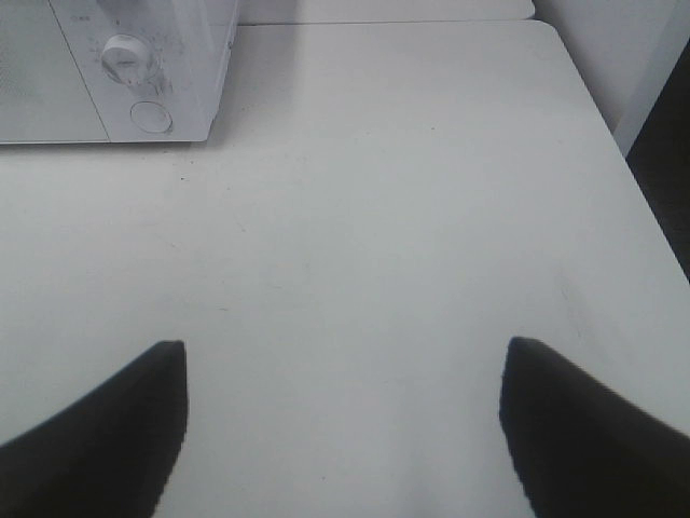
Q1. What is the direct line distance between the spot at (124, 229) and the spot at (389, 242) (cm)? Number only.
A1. 22.9

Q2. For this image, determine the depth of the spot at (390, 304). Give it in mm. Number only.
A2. 414

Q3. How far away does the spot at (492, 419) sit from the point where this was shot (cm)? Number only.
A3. 35.6

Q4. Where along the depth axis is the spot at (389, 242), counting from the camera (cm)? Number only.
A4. 45.4

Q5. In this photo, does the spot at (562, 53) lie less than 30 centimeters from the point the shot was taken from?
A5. no

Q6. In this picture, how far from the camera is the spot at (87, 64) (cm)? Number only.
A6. 45.0

